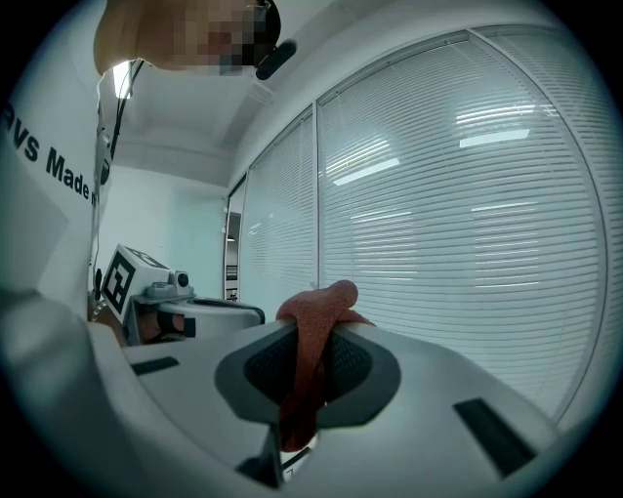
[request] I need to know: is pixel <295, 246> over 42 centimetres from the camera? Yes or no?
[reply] yes
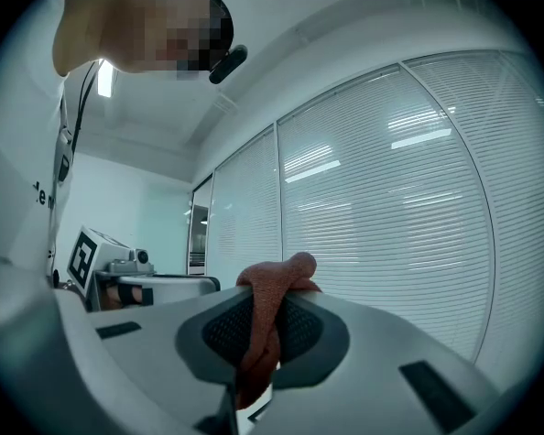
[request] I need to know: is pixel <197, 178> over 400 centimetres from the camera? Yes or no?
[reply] no
